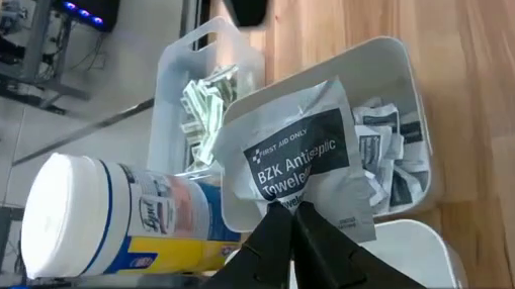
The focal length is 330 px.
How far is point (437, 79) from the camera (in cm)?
29.8
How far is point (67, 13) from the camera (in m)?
2.901
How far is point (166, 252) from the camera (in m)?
0.314
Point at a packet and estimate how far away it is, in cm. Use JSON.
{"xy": [286, 150], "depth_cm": 10.6}
